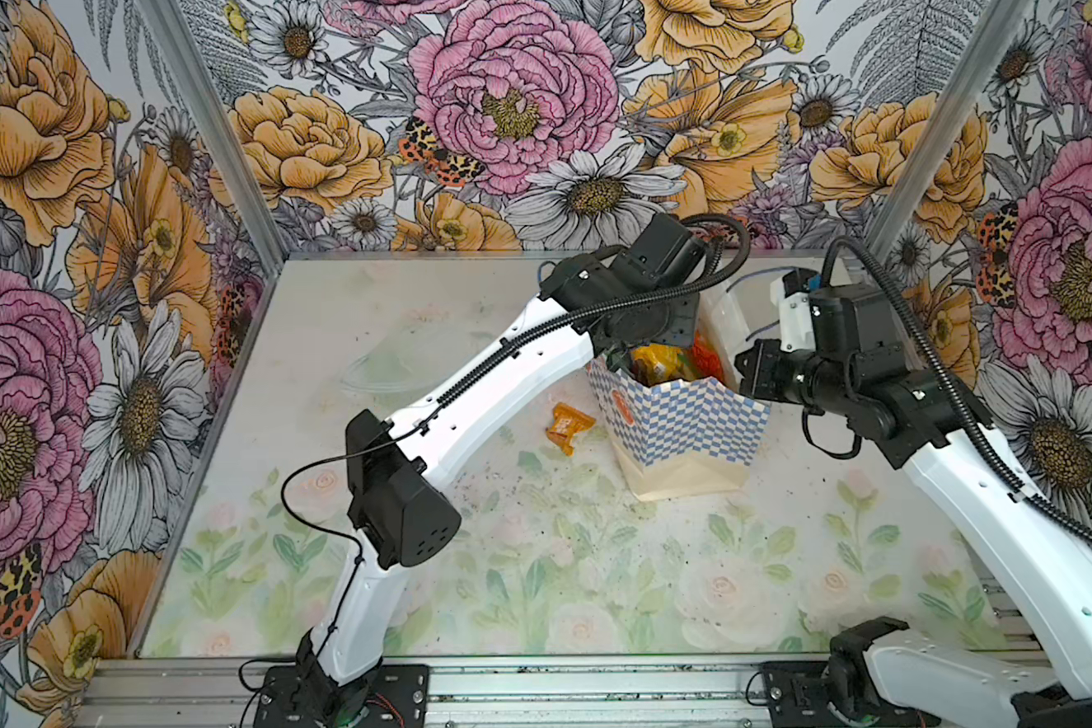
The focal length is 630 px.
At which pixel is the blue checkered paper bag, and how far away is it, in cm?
(687, 438), 83.1 cm
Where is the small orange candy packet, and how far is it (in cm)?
(568, 421), 97.9 cm
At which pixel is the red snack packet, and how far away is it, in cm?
(705, 359), 91.8 cm
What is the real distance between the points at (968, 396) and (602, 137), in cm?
71.7
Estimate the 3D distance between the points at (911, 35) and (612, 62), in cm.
45.0
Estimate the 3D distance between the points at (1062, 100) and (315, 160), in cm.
112.0
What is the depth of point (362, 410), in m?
0.52
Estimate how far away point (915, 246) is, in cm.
115.3
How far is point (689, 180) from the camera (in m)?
1.14
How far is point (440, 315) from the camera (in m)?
1.14
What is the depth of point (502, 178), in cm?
112.8
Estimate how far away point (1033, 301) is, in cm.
88.0
